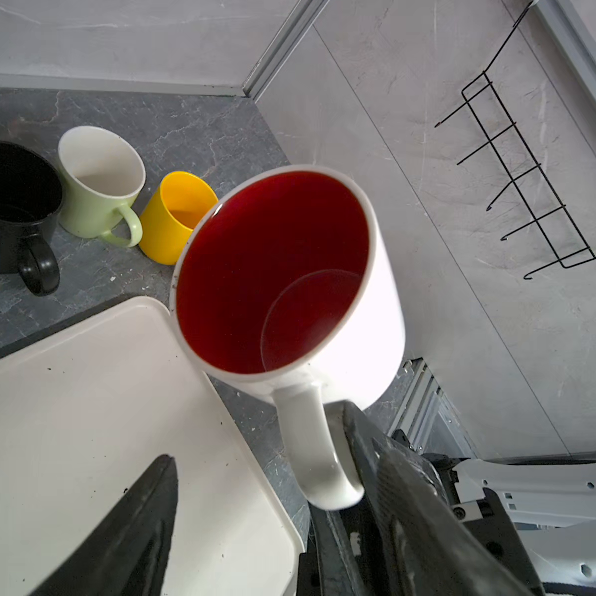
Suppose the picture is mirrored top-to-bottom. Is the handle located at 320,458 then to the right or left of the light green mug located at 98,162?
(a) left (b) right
b

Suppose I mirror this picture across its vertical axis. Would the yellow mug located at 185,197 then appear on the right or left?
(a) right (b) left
a

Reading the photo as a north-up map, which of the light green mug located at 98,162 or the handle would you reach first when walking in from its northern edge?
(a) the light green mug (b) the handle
a

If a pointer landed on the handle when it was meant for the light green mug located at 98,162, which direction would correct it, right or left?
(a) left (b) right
a

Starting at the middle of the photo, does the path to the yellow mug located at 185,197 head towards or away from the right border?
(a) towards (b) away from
b

